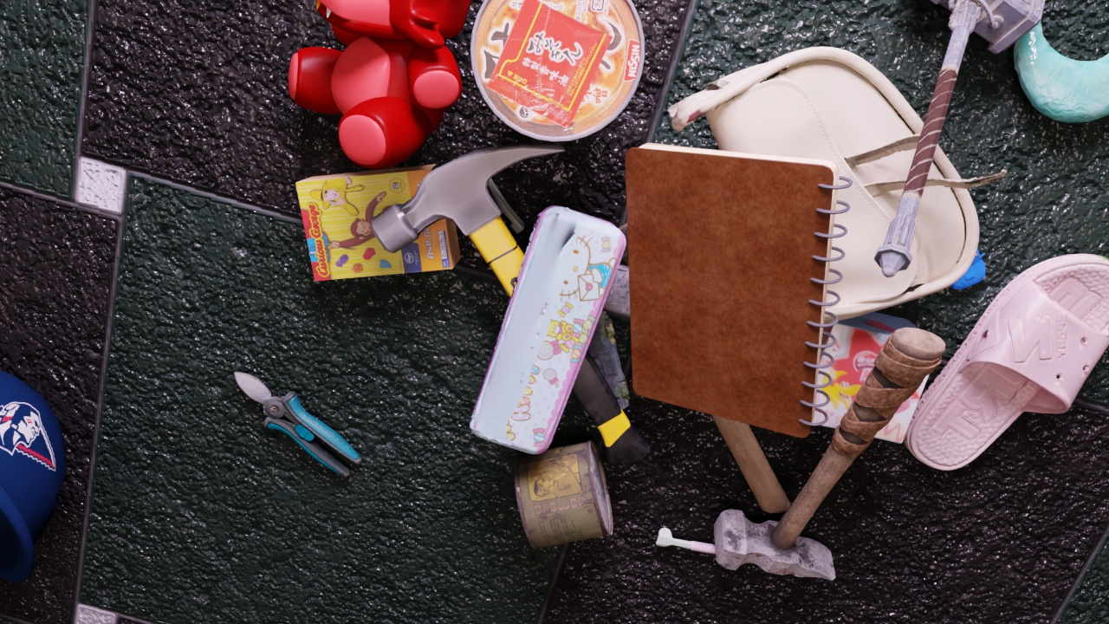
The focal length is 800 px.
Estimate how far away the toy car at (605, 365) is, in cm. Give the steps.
Opposite edges: (601, 314), (623, 409)
Real size across the view ≈ 9.1 cm
Size in pixels = √((623 − 601)² + (409 − 314)²) = 98 px
Depth = focal length × real size / size in pixels = 800 × 9.1 / 98 = 74.3 cm
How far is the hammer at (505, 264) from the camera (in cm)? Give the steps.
Opposite edges: (518, 146), (611, 462)
Real size across the view ≈ 28.9 cm
Size in pixels = √((611 − 518)² + (462 − 146)²) = 329 px
Depth = focal length × real size / size in pixels = 800 × 28.9 / 329 = 70.3 cm
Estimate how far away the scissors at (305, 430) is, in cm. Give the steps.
Opposite edges: (237, 371), (349, 474)
Real size across the view ≈ 15.2 cm
Size in pixels = √((349 − 237)² + (474 − 371)²) = 152 px
Depth = focal length × real size / size in pixels = 800 × 15.2 / 152 = 80.0 cm
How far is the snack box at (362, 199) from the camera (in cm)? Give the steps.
Opposite edges: (305, 239), (454, 223)
Real size across the view ≈ 13.4 cm
Size in pixels = √((454 − 305)² + (239 − 223)²) = 150 px
Depth = focal length × real size / size in pixels = 800 × 13.4 / 150 = 71.5 cm
